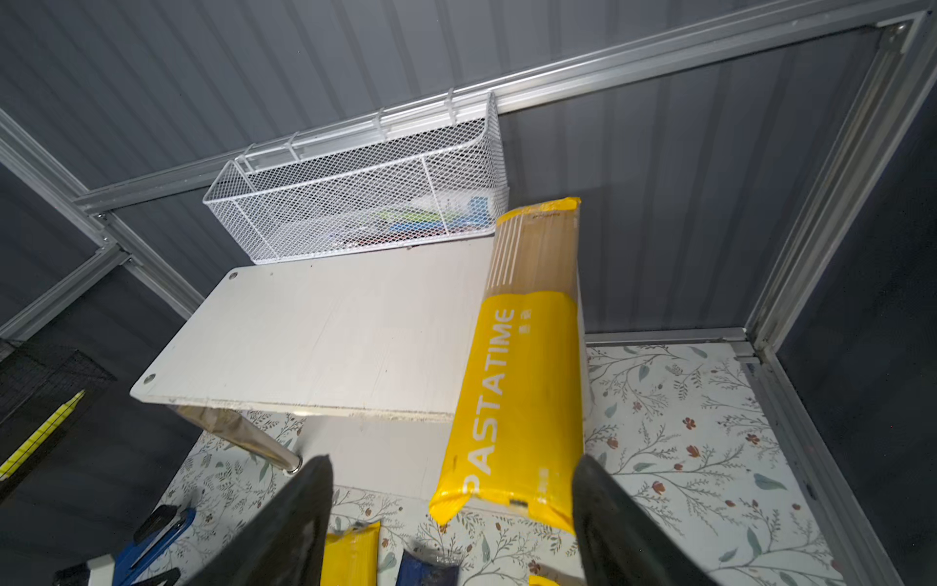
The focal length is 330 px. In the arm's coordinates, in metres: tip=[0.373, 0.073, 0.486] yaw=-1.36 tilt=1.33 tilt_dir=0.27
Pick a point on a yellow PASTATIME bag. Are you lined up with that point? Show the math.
Yellow PASTATIME bag: at (522, 386)
Going straight down, the gripper lands at: (513, 572)
Error right in the image ≈ 0.024 m
Error up in the image ≈ 0.084 m
Image right, in the arm's axes = (cos(yaw), sin(yaw)) = (cos(-1.36), sin(-1.36)) = (0.209, -0.978)
Image up, in the arm's axes = (-sin(yaw), cos(yaw)) = (0.978, 0.209)
Move = error right · image right + error up · image up = 0.024 · (0.209, -0.978) + 0.084 · (0.978, 0.209) = (0.087, -0.006) m
Target = tip + move = (0.373, 0.073) + (0.087, -0.006) = (0.460, 0.067) m
Distance to move = √(0.087² + (-0.006)²) = 0.087 m
Lined up (within 0.02 m)? 0.087 ≥ 0.02, so no
